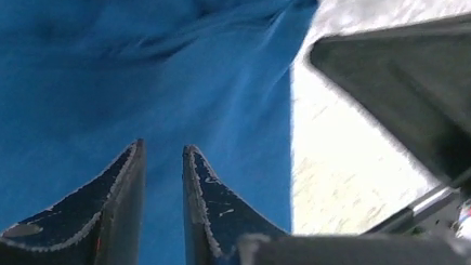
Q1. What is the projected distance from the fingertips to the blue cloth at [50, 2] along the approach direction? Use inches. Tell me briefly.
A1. 2.4 inches along the approach axis.

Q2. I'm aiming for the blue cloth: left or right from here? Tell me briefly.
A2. Should be left.

